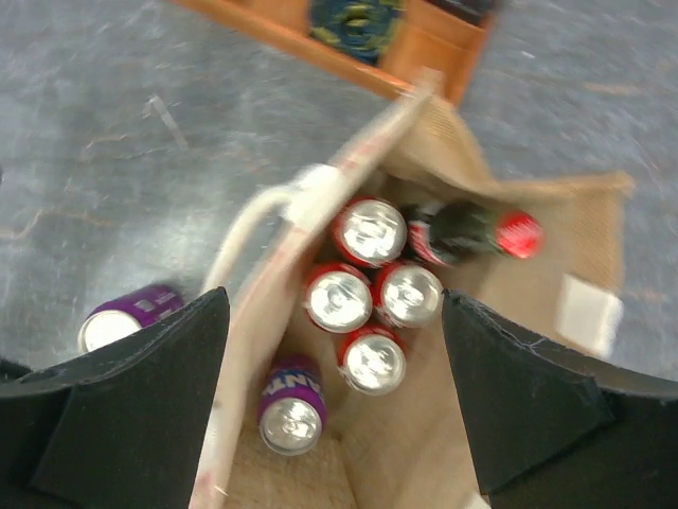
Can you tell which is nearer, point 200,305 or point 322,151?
point 200,305

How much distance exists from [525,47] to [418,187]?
24.0cm

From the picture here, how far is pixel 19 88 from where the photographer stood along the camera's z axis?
0.438 m

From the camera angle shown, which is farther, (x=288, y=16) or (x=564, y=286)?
(x=288, y=16)

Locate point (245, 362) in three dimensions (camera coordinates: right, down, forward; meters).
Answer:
(-0.066, 0.075, 0.290)

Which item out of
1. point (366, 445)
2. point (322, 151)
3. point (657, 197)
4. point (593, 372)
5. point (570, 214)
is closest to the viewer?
point (593, 372)

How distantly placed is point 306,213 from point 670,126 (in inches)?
20.78

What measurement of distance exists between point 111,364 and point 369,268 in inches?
12.54

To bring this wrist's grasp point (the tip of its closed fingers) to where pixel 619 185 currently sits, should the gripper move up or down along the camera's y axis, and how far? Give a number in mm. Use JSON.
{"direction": "up", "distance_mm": 56}

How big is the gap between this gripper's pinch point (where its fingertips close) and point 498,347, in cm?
6.6

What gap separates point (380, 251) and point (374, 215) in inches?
1.27

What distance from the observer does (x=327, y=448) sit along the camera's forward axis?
1.449 feet

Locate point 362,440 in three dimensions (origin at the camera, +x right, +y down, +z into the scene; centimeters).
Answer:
(2.6, 19.8, 44.3)

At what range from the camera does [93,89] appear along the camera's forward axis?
0.444m

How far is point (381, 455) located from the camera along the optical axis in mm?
405

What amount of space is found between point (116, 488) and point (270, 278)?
0.158 meters

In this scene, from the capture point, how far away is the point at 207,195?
462 millimetres

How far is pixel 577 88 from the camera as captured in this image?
491mm

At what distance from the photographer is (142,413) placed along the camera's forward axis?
0.083 m

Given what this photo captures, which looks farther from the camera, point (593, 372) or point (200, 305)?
point (200, 305)

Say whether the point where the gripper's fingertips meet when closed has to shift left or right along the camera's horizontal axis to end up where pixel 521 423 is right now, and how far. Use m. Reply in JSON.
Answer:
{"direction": "right", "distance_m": 0.040}

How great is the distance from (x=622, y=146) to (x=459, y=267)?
30.2 centimetres

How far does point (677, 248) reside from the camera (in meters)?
0.516

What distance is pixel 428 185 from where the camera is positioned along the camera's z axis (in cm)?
38.2

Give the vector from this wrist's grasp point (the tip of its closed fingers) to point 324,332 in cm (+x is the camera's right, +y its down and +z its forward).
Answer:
(-1.5, 7.2, 33.0)

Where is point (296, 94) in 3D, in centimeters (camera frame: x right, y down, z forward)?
(-4.8, -18.1, 46.3)

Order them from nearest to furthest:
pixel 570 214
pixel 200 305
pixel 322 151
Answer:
1. pixel 200 305
2. pixel 570 214
3. pixel 322 151
